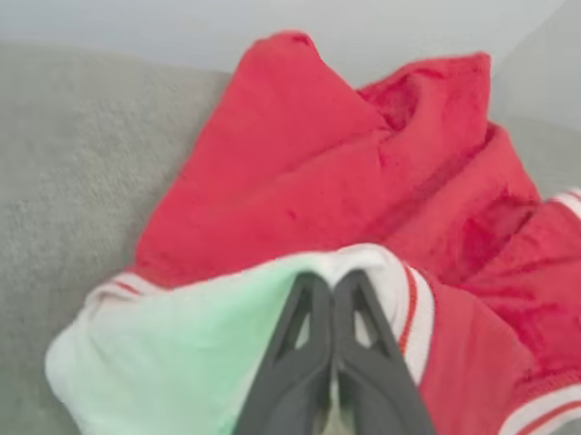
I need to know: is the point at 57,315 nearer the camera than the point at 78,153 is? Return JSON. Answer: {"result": true}
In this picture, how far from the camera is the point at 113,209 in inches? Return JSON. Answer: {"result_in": 9.3}
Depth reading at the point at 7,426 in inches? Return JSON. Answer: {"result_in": 6.8}
